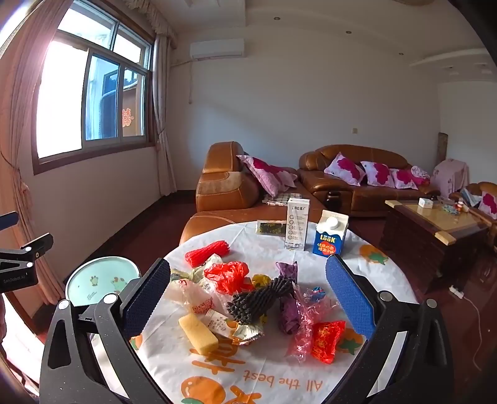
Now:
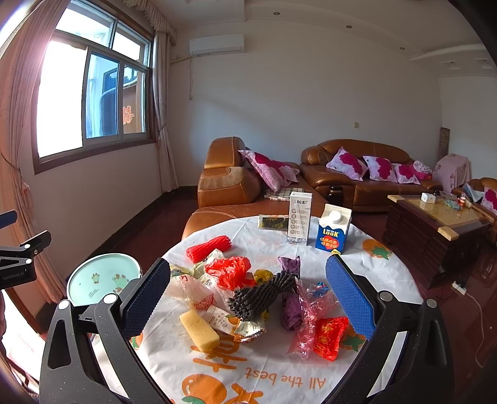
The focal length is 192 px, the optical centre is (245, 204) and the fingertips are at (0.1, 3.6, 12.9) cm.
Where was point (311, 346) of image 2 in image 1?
[308, 349]
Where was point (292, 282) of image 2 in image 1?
[289, 286]
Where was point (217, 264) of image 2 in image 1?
[216, 269]
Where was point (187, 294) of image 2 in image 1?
[186, 298]
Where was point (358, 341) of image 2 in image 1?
[354, 345]
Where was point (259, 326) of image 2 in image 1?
[257, 330]
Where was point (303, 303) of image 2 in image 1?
[300, 308]
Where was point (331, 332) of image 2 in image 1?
[327, 336]
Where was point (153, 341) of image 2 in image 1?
[152, 344]
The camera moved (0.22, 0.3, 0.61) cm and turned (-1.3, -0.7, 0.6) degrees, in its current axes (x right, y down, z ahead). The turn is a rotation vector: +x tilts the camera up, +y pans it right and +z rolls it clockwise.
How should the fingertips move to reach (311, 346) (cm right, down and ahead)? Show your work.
Same point in image 1: (308, 349)
Lens distortion: too large to triangulate
Depth by eye ≈ 17.6 cm
Right of the camera ≈ 8.0 cm
Down from the camera ≈ 17.3 cm
From the fingertips = (right, down, depth) - fingertips = (8.0, 17.3, 17.6) - (0.1, 3.6, 12.9) = (7.9, 13.7, 4.7) cm
Between the fingers? no
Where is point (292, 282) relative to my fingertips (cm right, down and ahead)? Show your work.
Same point in image 1: (289, 286)
Lens distortion: small
Without the rotation = (289, 286) rotated by (1.3, 0.7, -0.6) degrees = (292, 281)
Shift in y = 281 - 282 = -1 px, too small to triangulate
Depth by eye ≈ 28.5 cm
Right of the camera ≈ 7.5 cm
Down from the camera ≈ 12.5 cm
From the fingertips = (right, down, depth) - fingertips = (7.5, 12.5, 28.5) - (0.1, 3.6, 12.9) = (7.4, 8.9, 15.6) cm
Between the fingers? no
